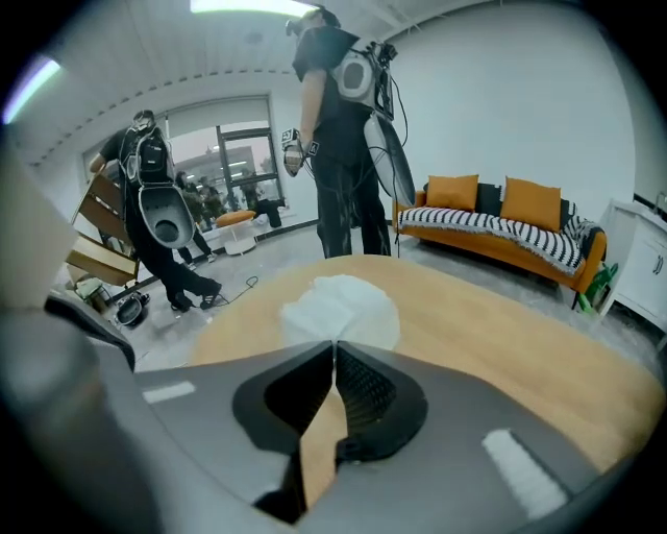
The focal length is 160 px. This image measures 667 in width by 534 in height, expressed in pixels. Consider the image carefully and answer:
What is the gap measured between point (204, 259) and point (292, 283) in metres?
2.624

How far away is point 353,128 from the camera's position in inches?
20.87

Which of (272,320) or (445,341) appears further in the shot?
(272,320)

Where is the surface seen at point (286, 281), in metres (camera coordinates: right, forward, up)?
(-0.110, 0.353, -0.041)

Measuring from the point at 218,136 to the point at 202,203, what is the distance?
115.9 centimetres

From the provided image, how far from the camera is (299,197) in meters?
2.697

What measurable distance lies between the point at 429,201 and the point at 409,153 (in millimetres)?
720

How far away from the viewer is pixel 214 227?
2250 mm

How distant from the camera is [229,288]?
1.230 m

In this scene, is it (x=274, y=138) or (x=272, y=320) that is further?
(x=274, y=138)

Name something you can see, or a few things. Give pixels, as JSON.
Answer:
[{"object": "pack", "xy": [340, 308]}]

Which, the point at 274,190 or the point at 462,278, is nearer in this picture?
the point at 462,278

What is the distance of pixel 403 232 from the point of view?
53.40 inches

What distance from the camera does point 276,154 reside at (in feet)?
7.681

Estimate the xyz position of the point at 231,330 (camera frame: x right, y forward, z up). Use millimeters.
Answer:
(-173, 229, -114)

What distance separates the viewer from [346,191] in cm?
67.2

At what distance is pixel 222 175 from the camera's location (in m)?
2.094

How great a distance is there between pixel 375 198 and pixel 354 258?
485 mm
